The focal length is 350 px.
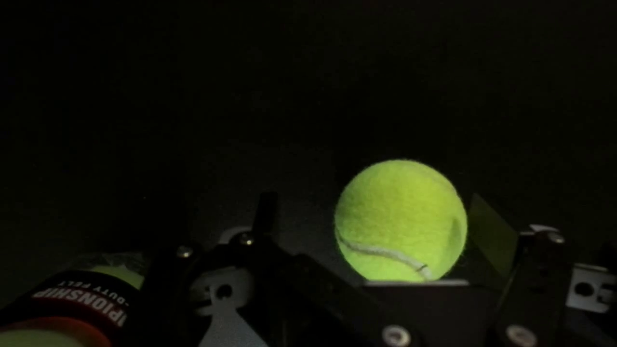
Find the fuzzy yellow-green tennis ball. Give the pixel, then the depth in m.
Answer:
[399, 219], 0.162 m

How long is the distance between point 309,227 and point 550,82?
0.17 m

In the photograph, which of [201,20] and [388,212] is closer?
[388,212]

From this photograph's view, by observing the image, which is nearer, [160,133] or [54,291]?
[54,291]

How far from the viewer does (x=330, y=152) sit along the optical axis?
0.22 m

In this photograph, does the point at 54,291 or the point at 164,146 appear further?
the point at 164,146

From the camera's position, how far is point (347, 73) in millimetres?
213

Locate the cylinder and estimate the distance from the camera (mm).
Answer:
(79, 298), 178 mm

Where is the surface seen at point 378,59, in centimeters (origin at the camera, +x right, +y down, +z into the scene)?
(4.1, -7.0, 21.2)

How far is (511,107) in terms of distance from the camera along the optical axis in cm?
21.9

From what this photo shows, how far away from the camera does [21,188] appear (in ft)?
0.71

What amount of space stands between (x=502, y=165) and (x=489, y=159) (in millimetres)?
10

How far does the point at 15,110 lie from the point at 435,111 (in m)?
0.25

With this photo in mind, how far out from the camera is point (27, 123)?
21.1 centimetres

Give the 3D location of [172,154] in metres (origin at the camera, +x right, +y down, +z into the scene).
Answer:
(-0.085, -0.013, 0.217)

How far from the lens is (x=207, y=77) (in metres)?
0.21

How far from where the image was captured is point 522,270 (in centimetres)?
10.2

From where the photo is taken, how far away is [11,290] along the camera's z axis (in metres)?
0.23
